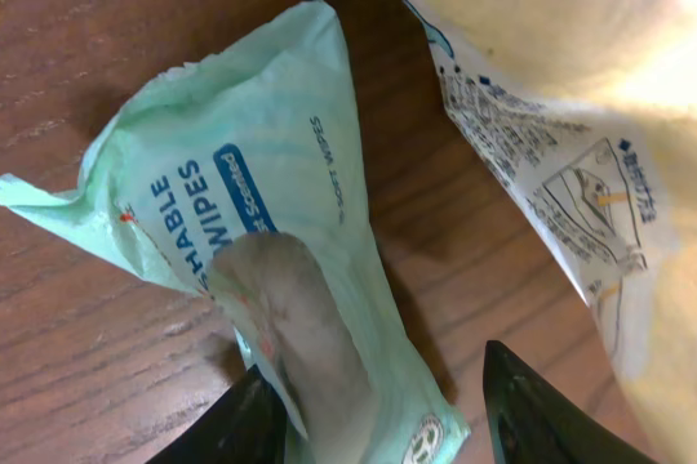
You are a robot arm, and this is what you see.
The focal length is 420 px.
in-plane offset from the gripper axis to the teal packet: Left 38mm, up 44mm
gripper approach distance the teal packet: 7mm
